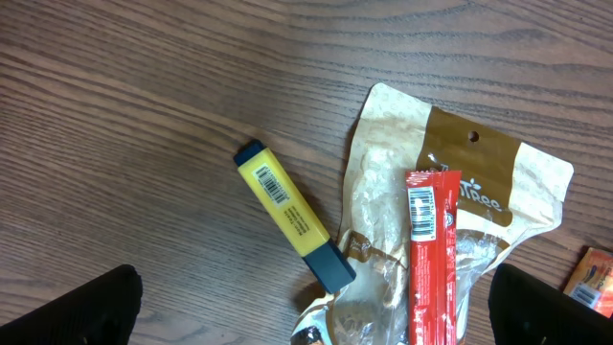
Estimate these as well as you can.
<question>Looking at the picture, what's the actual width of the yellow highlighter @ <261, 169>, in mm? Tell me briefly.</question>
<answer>Width-wise, the yellow highlighter @ <261, 169> comes in at 24 millimetres.</answer>
